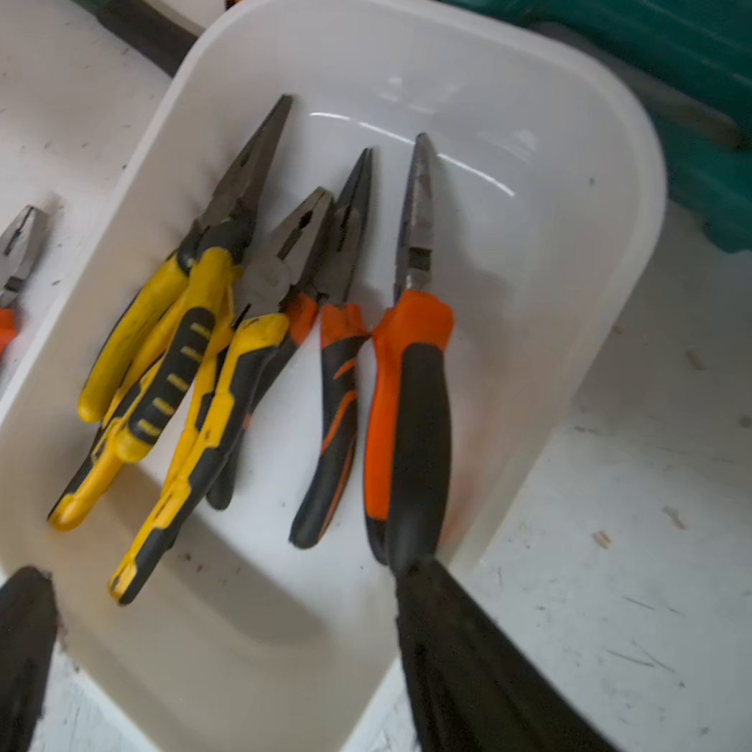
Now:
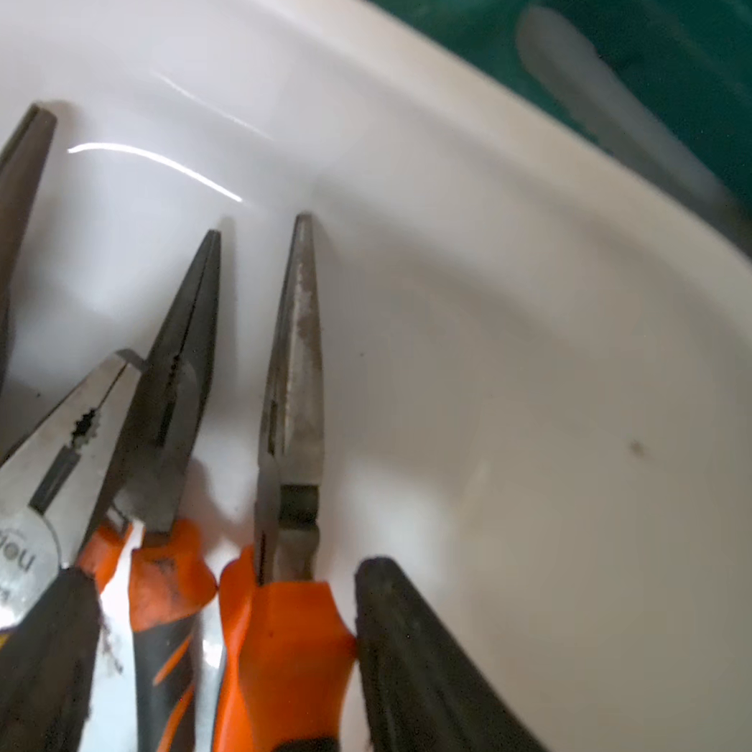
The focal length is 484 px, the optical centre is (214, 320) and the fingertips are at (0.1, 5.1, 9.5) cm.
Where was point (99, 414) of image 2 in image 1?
[312, 213]
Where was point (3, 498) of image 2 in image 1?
[264, 253]
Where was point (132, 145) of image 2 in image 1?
[329, 112]
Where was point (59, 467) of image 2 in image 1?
[291, 238]
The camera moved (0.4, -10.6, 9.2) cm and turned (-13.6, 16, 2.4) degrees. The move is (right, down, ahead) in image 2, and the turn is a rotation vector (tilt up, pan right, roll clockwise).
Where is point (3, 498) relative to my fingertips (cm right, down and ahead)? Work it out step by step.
Same point in image 1: (264, 253)
Lens distortion: small
With the camera's turn undone = (264, 253) rotated by (13.6, -16, -2.4) degrees = (120, 128)
Shift in y = 128 - 498 = -370 px
Pixels from centre = 128 - 320 = -192 px
Depth = (focal length * move down - pixels from centre * move ahead) / shift = (484 * (-10.6) - (-192) * 9.2) / (-370) = (-5130.4 - (-1766.4)) / (-370) = -3364 / (-370) = 9.1 cm
Right of the camera ≈ -4.0 cm
Down from the camera ≈ 3.1 cm
Offset = (right, down, depth) - fingertips = (-4.0, 3.1, 9.1) - (0.1, 5.1, 9.5) = (-4.1, -2.0, -0.4) cm
Between the fingers? no
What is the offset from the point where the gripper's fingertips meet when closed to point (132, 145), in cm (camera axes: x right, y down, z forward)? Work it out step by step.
Same point in image 1: (329, 112)
Lens distortion: small, but non-square pixels can throw off triangulation
Estimated depth ≈ 11.0 cm
Right of the camera ≈ -1.9 cm
Down from the camera ≈ -3.7 cm
Offset = (right, down, depth) - fingertips = (-1.9, -3.7, 11.0) - (0.1, 5.1, 9.5) = (-2.0, -8.8, 1.5) cm
Between the fingers? no
